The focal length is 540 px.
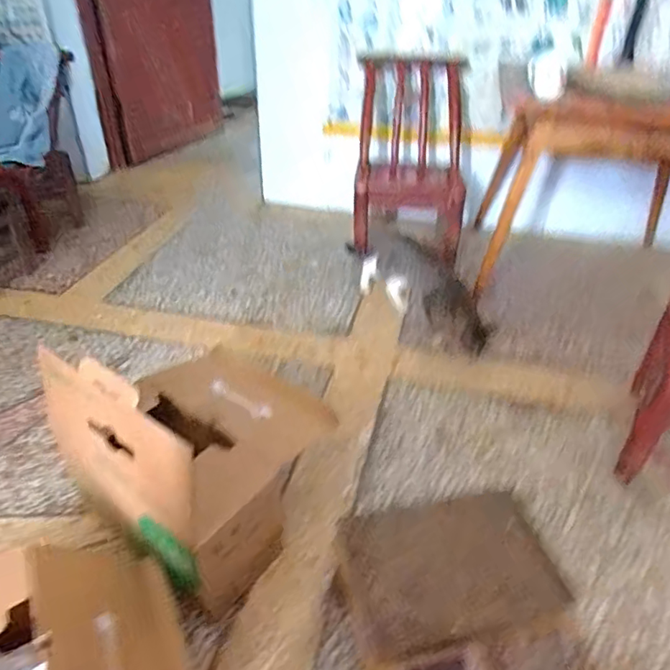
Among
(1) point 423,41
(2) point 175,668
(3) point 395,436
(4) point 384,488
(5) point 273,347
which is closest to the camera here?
(2) point 175,668

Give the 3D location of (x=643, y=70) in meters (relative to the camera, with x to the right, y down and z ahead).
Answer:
(1.031, -0.887, 1.820)

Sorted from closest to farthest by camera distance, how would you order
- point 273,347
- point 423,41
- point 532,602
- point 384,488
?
point 532,602, point 384,488, point 273,347, point 423,41

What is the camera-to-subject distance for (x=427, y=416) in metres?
1.359

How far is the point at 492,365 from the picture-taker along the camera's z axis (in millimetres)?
1525

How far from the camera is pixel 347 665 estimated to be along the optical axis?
2.847 ft

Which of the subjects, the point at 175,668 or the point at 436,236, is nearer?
the point at 175,668

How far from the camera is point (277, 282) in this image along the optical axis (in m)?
1.873

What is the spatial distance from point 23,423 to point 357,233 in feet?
4.035

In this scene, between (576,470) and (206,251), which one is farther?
(206,251)

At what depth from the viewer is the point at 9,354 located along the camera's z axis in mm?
1564

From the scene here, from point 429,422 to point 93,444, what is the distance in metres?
0.783

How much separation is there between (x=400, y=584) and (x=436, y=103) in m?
1.732

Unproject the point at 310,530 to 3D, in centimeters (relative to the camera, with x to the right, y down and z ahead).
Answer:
(-4.9, 38.3, 106.4)

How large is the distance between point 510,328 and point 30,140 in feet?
6.218

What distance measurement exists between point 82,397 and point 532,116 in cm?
134.0

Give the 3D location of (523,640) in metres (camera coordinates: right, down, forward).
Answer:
(0.285, 0.462, 0.821)

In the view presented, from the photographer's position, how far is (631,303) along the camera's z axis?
1.856 meters

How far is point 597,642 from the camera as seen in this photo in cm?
90.8

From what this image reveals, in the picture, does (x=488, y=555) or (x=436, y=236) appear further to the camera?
(x=436, y=236)

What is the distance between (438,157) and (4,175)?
1.637m

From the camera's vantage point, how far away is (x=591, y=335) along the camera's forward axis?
5.682ft

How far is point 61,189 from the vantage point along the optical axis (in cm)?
211.2
